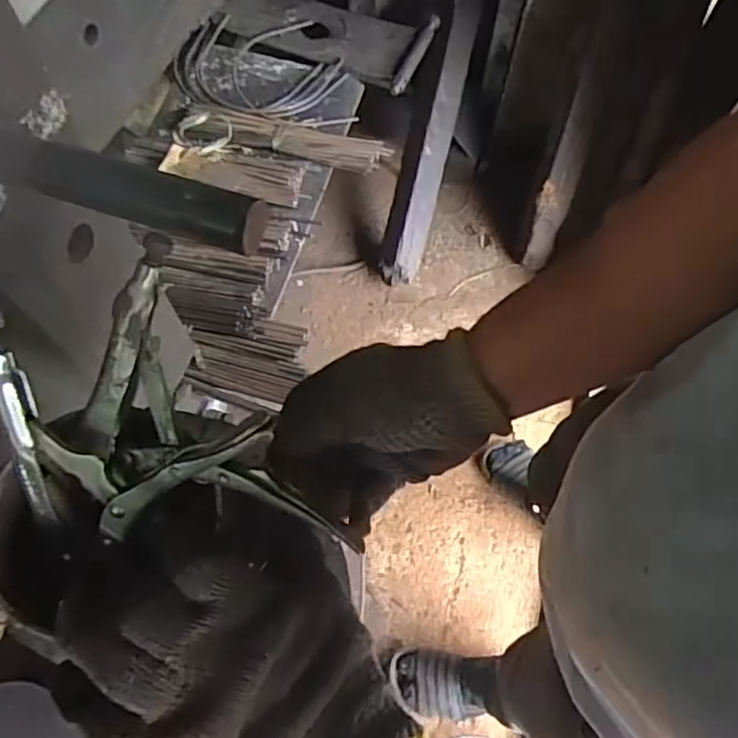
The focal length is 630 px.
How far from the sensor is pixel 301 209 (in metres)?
1.008

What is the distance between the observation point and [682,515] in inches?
9.77

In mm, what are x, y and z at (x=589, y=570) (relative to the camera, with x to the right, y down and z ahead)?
(104, 95, 296)

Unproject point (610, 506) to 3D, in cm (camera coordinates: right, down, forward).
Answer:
(11.0, 6.3, 28.8)

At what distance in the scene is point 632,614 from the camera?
25.7 cm

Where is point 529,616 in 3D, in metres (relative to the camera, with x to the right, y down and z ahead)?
(0.293, 0.453, 1.153)

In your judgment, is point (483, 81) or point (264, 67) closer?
point (264, 67)

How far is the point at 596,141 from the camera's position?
1.255m

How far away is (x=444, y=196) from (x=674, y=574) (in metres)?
1.385

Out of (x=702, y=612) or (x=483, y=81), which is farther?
(x=483, y=81)

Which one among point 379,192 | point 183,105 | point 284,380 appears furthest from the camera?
point 379,192

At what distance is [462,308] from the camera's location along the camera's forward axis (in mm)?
1401

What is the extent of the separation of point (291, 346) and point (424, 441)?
1.853 ft

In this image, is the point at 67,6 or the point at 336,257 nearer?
the point at 67,6

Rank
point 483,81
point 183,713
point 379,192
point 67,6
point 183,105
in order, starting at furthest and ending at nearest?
1. point 379,192
2. point 483,81
3. point 183,105
4. point 67,6
5. point 183,713

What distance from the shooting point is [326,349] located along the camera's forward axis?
133.8cm

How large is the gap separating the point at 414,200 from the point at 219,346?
63.3cm

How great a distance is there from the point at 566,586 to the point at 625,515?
0.218ft

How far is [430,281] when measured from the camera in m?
1.404

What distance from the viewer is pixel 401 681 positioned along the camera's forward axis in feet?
3.624

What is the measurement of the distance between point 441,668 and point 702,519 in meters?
0.966

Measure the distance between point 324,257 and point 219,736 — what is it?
1.207 m

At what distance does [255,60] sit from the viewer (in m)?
1.128
